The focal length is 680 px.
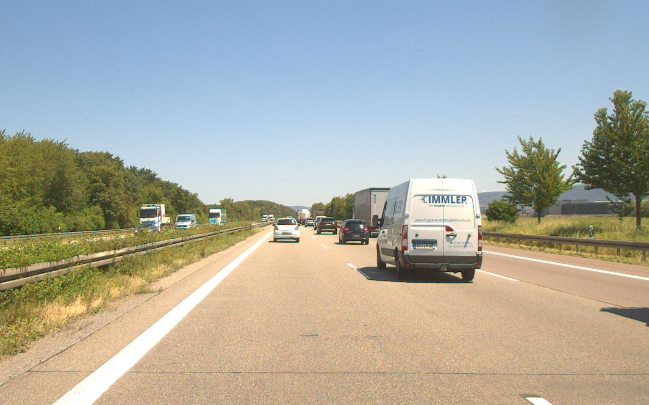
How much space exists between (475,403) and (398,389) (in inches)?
27.4

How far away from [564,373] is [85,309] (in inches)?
291

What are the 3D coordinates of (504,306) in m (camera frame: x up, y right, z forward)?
(-1.71, 3.11, 11.92)

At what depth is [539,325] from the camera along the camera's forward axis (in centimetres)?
986

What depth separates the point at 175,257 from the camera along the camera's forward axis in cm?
2038

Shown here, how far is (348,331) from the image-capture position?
9163 mm

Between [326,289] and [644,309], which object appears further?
[326,289]

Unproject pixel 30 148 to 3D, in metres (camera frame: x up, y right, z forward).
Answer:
(5.63, -32.21, 73.90)

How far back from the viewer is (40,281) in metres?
10.7

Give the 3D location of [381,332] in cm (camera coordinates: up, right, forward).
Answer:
(-163, 75, 899)

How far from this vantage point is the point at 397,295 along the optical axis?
13397 millimetres

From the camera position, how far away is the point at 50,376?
248 inches

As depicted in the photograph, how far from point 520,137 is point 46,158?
172 feet

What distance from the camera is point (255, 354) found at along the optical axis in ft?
24.6

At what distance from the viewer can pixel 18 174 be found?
7019cm

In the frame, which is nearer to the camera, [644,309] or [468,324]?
[468,324]

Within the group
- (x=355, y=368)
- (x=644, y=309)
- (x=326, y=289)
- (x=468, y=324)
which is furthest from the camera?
(x=326, y=289)

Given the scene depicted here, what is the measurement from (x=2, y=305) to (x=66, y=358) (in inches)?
90.0

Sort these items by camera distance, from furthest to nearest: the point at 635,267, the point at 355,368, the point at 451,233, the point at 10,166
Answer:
1. the point at 10,166
2. the point at 635,267
3. the point at 451,233
4. the point at 355,368

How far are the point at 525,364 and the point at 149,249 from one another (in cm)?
1492

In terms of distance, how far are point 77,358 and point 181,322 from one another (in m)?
2.67

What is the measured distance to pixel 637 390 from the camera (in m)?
6.10

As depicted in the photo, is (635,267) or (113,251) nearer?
(113,251)
